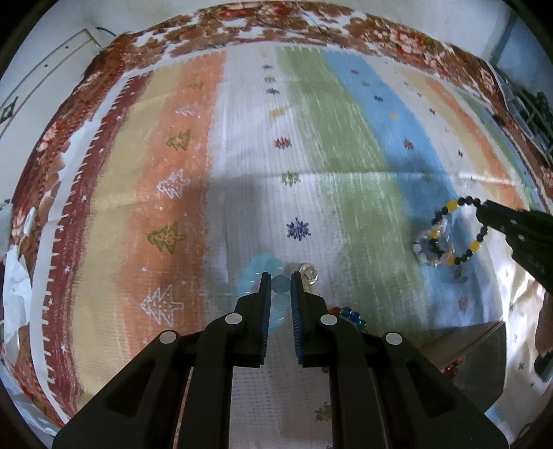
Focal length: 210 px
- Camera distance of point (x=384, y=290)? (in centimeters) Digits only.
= 18.6
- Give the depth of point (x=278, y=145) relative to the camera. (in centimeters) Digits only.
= 24.6
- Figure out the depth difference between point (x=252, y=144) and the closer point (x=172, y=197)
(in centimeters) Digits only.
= 3.2
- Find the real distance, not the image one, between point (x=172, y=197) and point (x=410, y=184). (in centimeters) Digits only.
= 29.0
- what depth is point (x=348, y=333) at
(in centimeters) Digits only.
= 6.9
